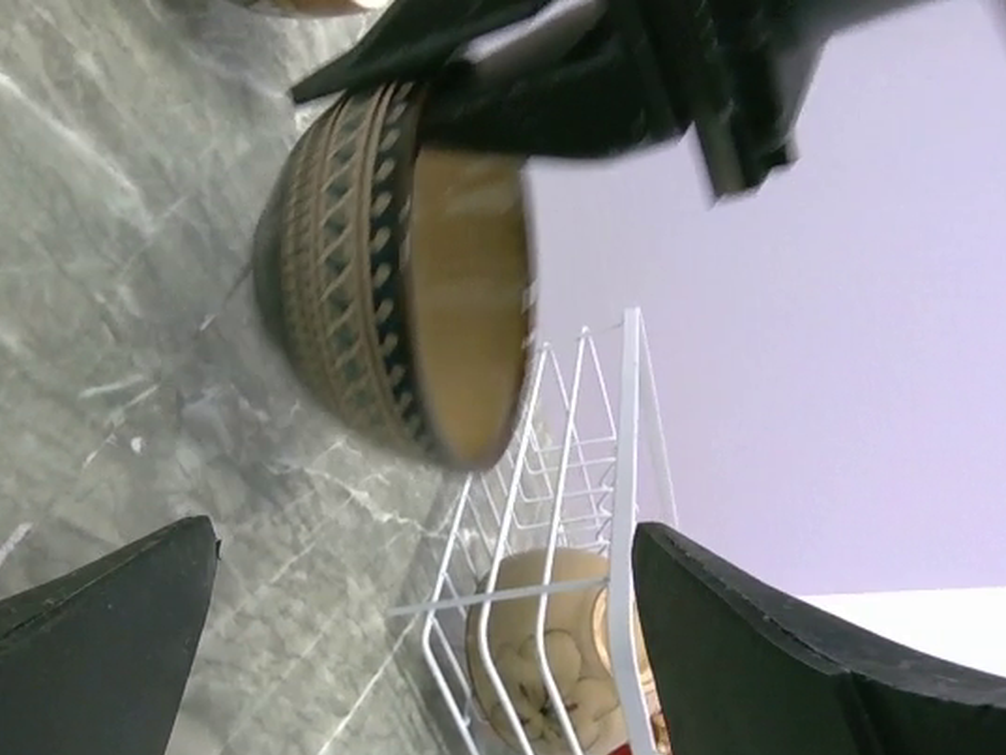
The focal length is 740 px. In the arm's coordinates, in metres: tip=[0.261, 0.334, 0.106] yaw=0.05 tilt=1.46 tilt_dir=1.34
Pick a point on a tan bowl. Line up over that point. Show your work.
Tan bowl: pixel (390, 257)
Where the gripper would land: (67, 576)
Gap right in the picture: about -0.015 m (measured in the arm's xy plane; from this camera angle, the point appears right of the landing spot)
Gap up in the picture: about 0.058 m
Picture right, in the arm's axes = (cos(yaw), sin(yaw)) = (cos(0.05), sin(0.05)) = (0.999, 0.050)
Picture up, in the arm's axes = (-sin(yaw), cos(yaw)) = (-0.050, 0.999)
Move = gap right * picture right + gap up * picture up = -0.015 * (0.999, 0.050) + 0.058 * (-0.050, 0.999) = (-0.018, 0.057) m
Goal = tip + move = (0.261, 0.334) + (-0.018, 0.057) = (0.243, 0.391) m
Distance to move = sqrt((-0.018)^2 + 0.057^2) = 0.060 m
Lined up before moving (within 0.02 m)? 0.060 >= 0.02, so no
